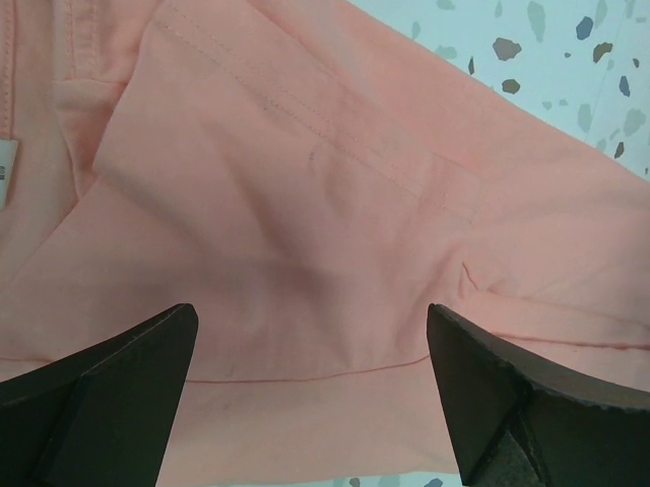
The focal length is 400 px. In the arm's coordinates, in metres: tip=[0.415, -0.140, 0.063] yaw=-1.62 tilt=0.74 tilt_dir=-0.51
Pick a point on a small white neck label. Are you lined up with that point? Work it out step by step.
Small white neck label: pixel (7, 146)
Going straight down, the gripper lands at: (274, 278)
Gap right in the picture: about -0.099 m
Gap up in the picture: about 0.060 m
Picture right, in the arm's axes = (cos(yaw), sin(yaw)) = (cos(-1.62), sin(-1.62)) = (-0.049, -0.999)
Picture up, in the arm's axes = (-sin(yaw), cos(yaw)) = (0.999, -0.049)
Move = gap right * picture right + gap up * picture up = -0.099 * (-0.049, -0.999) + 0.060 * (0.999, -0.049) = (0.065, 0.096) m
New position = tip + move = (0.415, -0.140) + (0.065, 0.096) = (0.480, -0.044) m
Distance to move = sqrt(0.065^2 + 0.096^2) = 0.116 m
Lined up (within 0.02 m)? 0.116 >= 0.02, so no
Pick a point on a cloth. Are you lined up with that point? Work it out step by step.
Cloth: pixel (271, 164)
Going straight down, the gripper lands at: (274, 278)
Gap right in the picture: about -0.001 m
Gap up in the picture: about 0.054 m
Picture right, in the arm's axes = (cos(yaw), sin(yaw)) = (cos(-1.62), sin(-1.62)) = (-0.049, -0.999)
Picture up, in the arm's axes = (-sin(yaw), cos(yaw)) = (0.999, -0.049)
Move = gap right * picture right + gap up * picture up = -0.001 * (-0.049, -0.999) + 0.054 * (0.999, -0.049) = (0.054, -0.002) m
New position = tip + move = (0.415, -0.140) + (0.054, -0.002) = (0.469, -0.142) m
Distance to move = sqrt(0.054^2 + (-0.002)^2) = 0.054 m
Lined up (within 0.02 m)? 0.054 >= 0.02, so no
